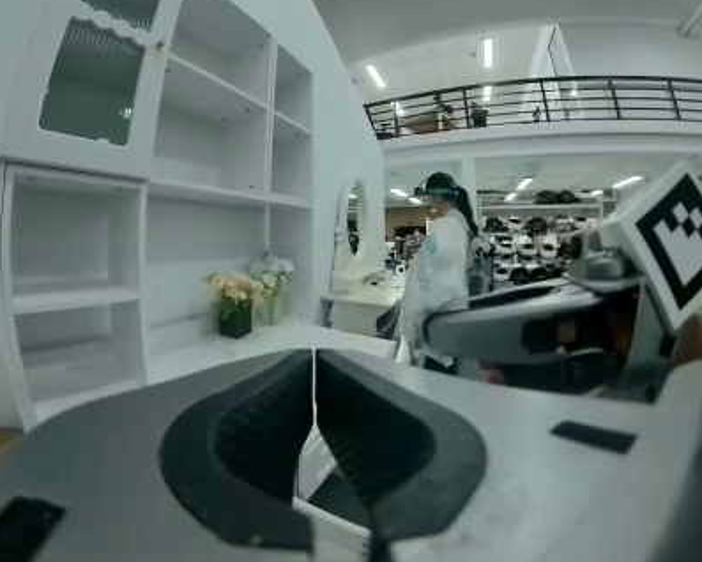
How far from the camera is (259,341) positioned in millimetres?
942

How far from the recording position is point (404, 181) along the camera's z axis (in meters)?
4.94

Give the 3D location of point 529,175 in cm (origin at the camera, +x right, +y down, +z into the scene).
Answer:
(346.9, -180.7, 444.6)

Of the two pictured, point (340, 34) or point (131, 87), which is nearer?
point (131, 87)

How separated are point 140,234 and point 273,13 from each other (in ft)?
4.86

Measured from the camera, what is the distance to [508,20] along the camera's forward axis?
3.36 meters

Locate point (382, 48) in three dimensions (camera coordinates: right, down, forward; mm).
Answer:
(819, -4577, 4104)

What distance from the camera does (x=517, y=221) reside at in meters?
4.13

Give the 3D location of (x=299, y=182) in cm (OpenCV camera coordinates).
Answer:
(-21.5, -41.6, 106.8)

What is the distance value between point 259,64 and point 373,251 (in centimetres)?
202.6

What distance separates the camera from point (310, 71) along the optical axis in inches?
37.18

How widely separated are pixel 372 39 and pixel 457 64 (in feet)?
6.57

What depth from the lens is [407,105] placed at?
4.53 metres

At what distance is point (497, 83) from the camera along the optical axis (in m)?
3.90

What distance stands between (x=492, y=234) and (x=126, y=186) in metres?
4.92

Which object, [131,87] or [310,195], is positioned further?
[310,195]

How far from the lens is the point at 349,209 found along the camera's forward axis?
216.2 cm

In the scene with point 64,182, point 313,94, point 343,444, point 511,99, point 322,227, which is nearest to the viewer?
point 343,444

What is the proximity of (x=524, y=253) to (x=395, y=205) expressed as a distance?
255.4 cm

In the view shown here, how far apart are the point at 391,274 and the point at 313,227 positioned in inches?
54.44

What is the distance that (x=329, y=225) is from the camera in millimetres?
1767

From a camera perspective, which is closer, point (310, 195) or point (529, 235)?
point (310, 195)

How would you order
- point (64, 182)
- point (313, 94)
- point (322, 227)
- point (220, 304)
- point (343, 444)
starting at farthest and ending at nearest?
point (322, 227)
point (313, 94)
point (220, 304)
point (64, 182)
point (343, 444)
